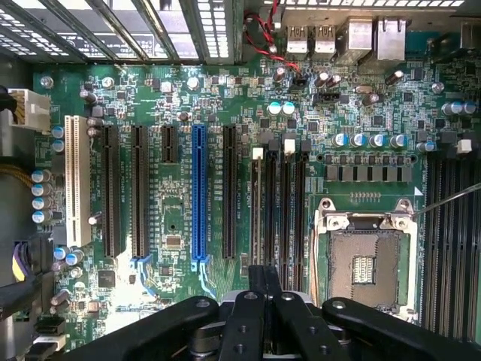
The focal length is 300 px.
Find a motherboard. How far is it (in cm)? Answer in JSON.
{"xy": [192, 174], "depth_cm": 20.1}
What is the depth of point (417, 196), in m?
0.208
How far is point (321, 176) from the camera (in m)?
0.206
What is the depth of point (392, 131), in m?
0.206
